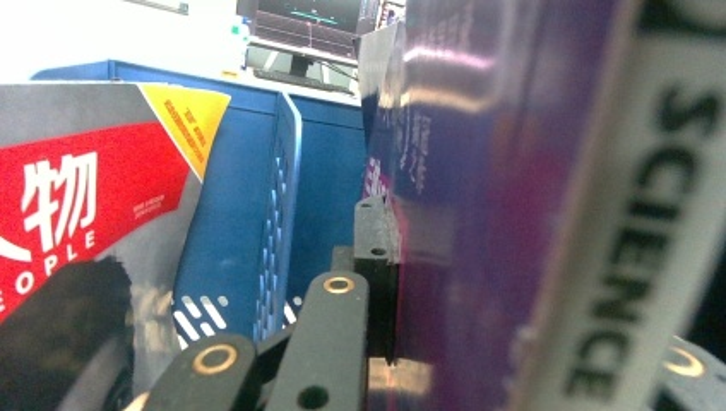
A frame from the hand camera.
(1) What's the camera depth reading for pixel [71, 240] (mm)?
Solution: 121
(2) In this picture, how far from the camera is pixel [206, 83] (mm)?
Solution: 188
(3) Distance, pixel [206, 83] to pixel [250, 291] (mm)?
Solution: 133
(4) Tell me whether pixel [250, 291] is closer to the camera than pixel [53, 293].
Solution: no
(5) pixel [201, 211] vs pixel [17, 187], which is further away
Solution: pixel [201, 211]
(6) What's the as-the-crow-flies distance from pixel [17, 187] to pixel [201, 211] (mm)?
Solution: 116
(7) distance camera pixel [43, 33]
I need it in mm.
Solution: 1083
